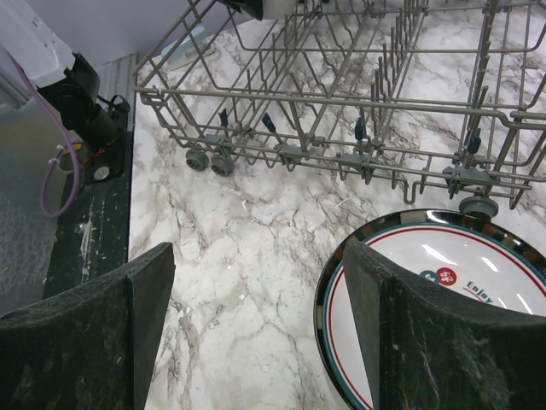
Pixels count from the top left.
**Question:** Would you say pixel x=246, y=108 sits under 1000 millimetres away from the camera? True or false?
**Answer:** true

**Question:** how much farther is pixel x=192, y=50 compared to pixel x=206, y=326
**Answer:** about 313 millimetres

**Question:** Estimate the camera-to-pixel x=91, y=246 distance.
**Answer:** about 489 millimetres

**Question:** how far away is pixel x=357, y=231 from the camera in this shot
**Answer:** about 358 millimetres

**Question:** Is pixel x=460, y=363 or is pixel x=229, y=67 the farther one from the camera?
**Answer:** pixel x=229, y=67

